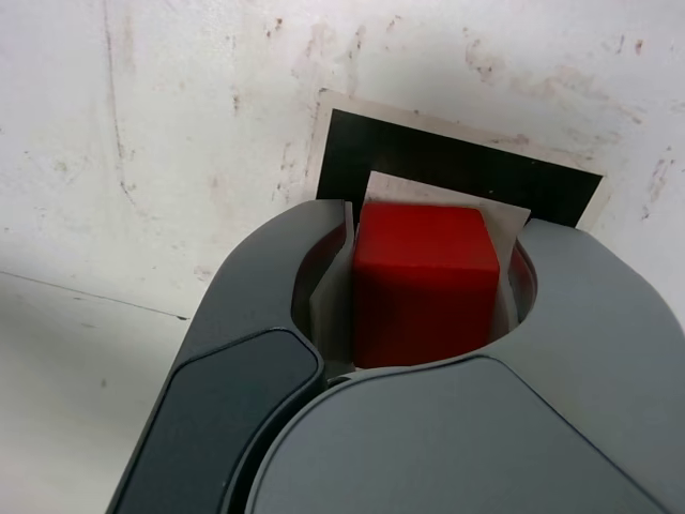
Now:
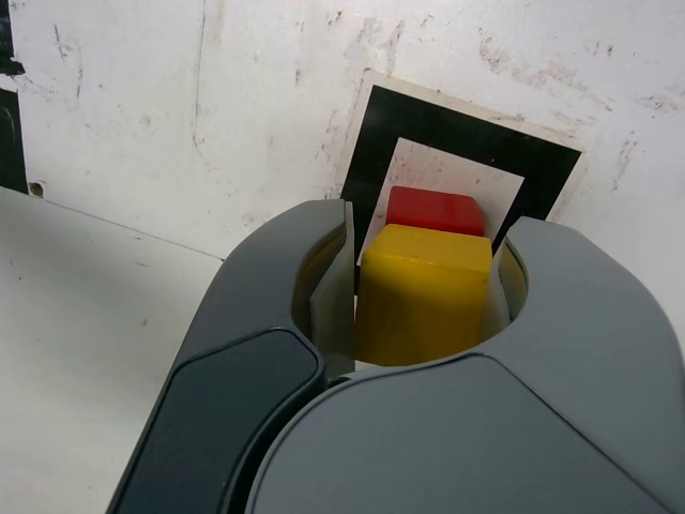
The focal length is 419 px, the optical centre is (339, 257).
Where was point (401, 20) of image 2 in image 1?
[361, 25]
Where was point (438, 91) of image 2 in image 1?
[415, 112]
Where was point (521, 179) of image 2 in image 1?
[527, 212]
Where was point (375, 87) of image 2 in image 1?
[335, 111]
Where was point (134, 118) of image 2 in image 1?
[47, 165]
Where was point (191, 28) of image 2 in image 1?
[95, 52]
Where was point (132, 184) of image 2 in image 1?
[60, 240]
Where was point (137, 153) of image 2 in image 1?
[59, 205]
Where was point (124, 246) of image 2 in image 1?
[65, 308]
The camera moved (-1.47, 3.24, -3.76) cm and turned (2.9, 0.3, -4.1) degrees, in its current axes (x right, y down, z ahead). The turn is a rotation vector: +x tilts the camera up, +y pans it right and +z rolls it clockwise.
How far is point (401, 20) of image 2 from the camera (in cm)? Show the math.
Match in image 1: (361, 25)
Lens distortion: small
Corrected for the turn = (361, 25) rotated by (-2.9, -0.3, 4.1) degrees = (374, 54)
Disparity in y = 54 − 20 = 34 px
Pixels from centre = 54 − 257 = -203 px
Depth = (focal length × move down − pixels from centre × move ahead) ÷ disparity = (419 × 3.24 − (-203) × (-3.76)) ÷ 34 = (1357.56 − 763.28) ÷ 34 = 594.28 ÷ 34 = 17.5 cm
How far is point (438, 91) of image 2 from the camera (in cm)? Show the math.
Match in image 1: (415, 112)
Lens distortion: small
Corrected for the turn = (415, 112) rotated by (-2.9, -0.3, 4.1) degrees = (421, 141)
Disparity in y = 141 − 91 = 50 px
Pixels from centre = 141 − 257 = -116 px
Depth = (focal length × move down − pixels from centre × move ahead) ÷ disparity = (419 × 3.24 − (-116) × (-3.76)) ÷ 50 = (1357.56 − 436.16) ÷ 50 = 921.4 ÷ 50 = 18.4 cm
